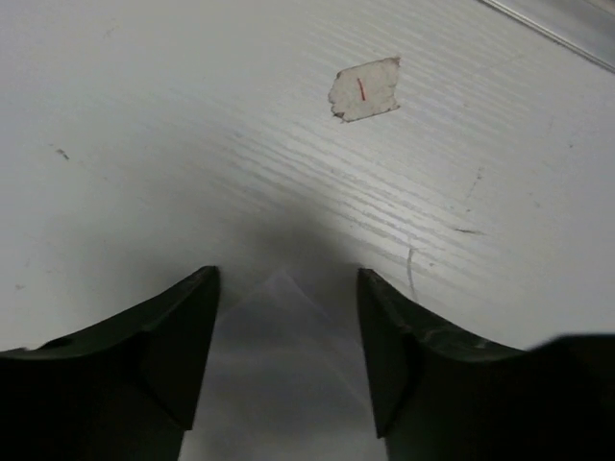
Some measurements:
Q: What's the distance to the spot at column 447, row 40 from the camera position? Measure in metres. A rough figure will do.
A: 0.15 metres, roughly.
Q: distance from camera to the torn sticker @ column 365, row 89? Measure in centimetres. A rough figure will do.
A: The depth is 15 centimetres.
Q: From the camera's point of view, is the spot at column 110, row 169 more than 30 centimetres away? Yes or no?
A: no
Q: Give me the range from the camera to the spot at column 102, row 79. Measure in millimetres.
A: Depth: 148 millimetres.
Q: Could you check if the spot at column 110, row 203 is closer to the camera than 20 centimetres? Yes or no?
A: yes
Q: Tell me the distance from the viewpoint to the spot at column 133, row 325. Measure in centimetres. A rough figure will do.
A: Looks like 9 centimetres.
